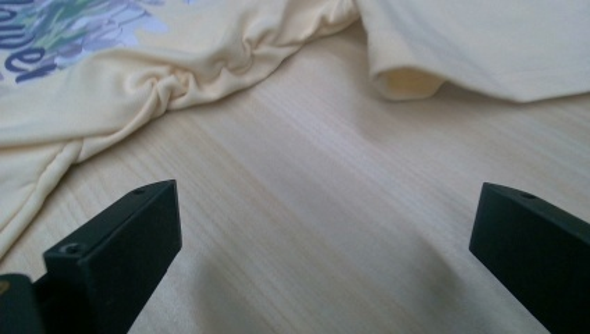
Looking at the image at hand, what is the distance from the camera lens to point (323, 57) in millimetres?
155

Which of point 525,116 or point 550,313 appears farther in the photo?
point 525,116

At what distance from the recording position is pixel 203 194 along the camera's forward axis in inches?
4.77

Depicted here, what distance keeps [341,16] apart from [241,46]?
0.193 feet

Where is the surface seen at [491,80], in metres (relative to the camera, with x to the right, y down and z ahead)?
(0.094, -0.042, 0.144)

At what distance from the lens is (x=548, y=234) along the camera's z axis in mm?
64

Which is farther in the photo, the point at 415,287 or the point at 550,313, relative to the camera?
the point at 415,287

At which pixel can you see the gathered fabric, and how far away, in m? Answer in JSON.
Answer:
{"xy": [209, 77], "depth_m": 0.135}

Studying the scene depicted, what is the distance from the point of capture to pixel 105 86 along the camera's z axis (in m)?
0.13

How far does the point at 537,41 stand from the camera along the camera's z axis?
155 mm

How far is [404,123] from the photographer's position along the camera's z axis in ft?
0.44

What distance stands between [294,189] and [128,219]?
67mm

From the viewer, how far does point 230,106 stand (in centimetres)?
14.1

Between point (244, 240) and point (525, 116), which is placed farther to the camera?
point (525, 116)

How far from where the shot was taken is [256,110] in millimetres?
140

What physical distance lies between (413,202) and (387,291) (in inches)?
1.39

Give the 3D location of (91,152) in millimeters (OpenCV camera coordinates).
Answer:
(-85, -6, 125)

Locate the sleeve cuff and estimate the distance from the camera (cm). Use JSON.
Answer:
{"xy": [407, 80], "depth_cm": 12.9}

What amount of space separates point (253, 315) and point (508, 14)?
0.20m
